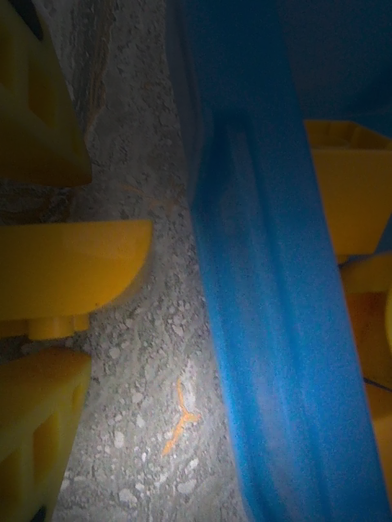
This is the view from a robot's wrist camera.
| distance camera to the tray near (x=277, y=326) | 4 cm |
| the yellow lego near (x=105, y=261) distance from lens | 6 cm |
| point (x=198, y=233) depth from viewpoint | 7 cm |
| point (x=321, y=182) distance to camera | 7 cm |
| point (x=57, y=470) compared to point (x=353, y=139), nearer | point (x=57, y=470) |
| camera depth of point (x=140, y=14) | 11 cm |
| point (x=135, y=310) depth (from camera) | 10 cm |
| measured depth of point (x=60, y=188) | 10 cm |
